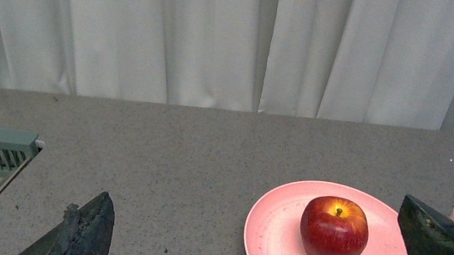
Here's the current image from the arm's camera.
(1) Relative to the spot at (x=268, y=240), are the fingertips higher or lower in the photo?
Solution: higher
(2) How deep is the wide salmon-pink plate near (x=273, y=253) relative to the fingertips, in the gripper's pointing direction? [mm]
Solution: 220 mm
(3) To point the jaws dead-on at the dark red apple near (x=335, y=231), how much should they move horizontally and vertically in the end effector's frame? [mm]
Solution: 115 mm right and 207 mm down
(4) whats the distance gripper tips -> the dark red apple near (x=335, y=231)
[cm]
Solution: 30.9 cm
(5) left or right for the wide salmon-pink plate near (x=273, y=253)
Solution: right
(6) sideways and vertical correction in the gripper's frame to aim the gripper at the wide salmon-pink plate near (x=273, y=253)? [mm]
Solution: 54 mm right and 265 mm down
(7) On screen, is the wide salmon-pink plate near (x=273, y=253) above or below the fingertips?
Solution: below
